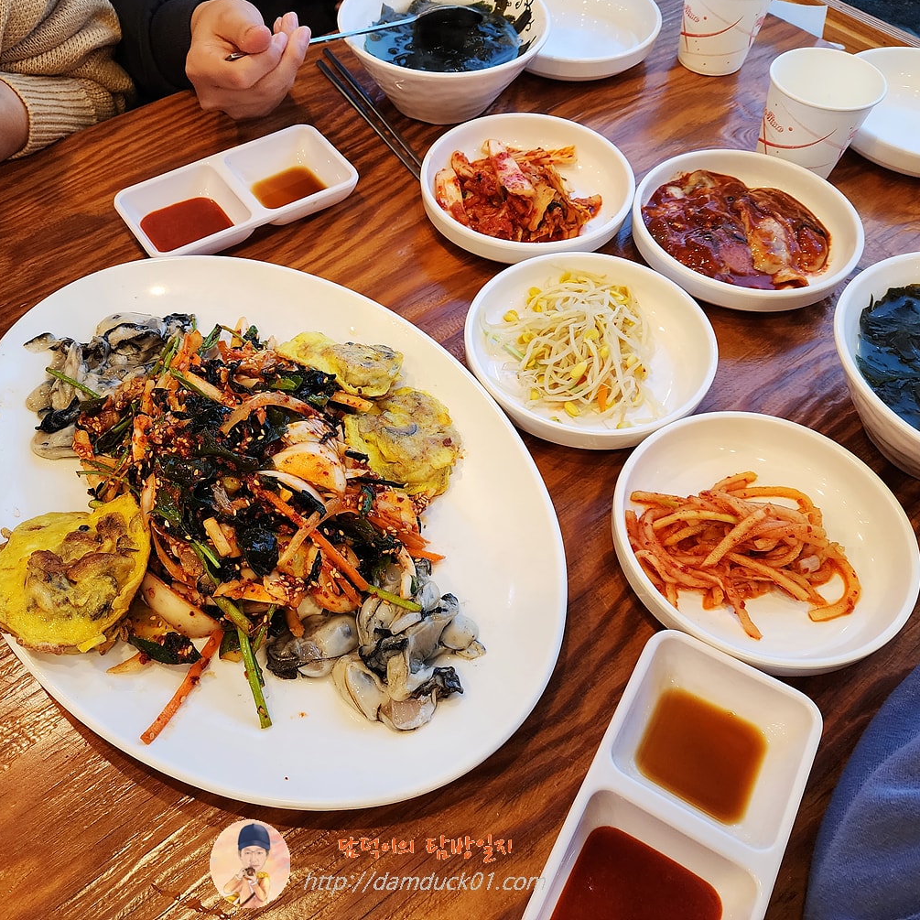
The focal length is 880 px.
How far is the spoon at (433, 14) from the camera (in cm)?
62.3
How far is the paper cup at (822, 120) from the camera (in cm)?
59.6
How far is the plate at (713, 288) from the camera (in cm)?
56.6
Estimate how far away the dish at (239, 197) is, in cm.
59.8
